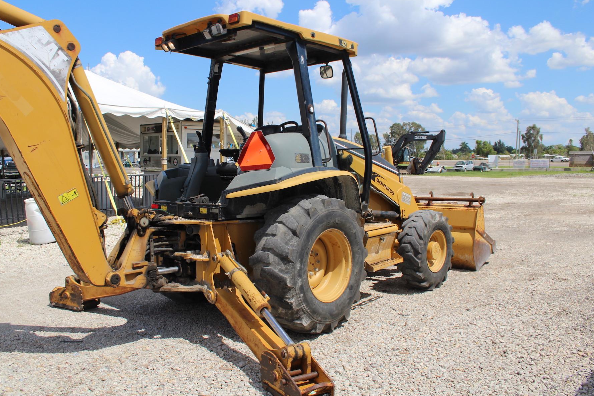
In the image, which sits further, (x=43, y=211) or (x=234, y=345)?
(x=234, y=345)

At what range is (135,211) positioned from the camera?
378 centimetres

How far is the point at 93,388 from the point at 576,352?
378 cm

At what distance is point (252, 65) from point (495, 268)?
460 cm

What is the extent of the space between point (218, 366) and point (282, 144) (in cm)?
203

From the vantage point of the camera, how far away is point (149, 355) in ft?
12.0

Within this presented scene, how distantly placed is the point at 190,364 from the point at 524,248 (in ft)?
22.7

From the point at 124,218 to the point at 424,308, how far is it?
3.26 metres

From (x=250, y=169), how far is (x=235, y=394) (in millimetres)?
1994

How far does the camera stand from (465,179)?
1294 inches

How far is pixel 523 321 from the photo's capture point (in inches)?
178

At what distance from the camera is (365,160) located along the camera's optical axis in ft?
17.5

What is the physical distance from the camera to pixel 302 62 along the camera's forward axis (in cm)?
439

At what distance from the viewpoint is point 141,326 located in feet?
14.2

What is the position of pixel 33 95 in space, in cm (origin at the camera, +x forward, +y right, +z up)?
(302, -177, 69)

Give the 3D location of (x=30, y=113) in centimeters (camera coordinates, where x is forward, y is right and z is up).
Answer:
(300, -179, 57)

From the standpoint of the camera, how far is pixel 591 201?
16333 mm

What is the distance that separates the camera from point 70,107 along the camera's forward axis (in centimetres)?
338

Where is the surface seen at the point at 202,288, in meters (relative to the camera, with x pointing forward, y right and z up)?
(3.82, -0.80, -0.76)

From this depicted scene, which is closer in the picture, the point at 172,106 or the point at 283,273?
the point at 283,273

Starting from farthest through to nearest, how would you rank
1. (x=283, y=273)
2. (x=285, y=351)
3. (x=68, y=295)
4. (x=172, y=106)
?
(x=172, y=106), (x=68, y=295), (x=283, y=273), (x=285, y=351)

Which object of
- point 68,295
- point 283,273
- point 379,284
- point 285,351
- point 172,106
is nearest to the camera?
point 285,351
